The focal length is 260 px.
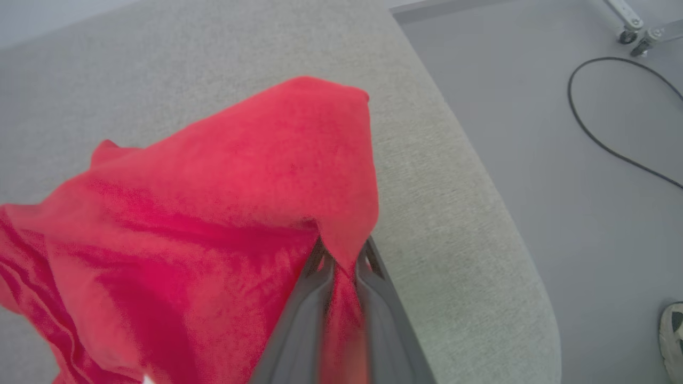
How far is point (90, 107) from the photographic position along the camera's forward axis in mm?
225

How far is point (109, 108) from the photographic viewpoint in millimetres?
222

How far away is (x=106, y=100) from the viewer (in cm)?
22.4

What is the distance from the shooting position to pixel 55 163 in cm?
20.5

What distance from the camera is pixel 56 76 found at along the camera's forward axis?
0.239m
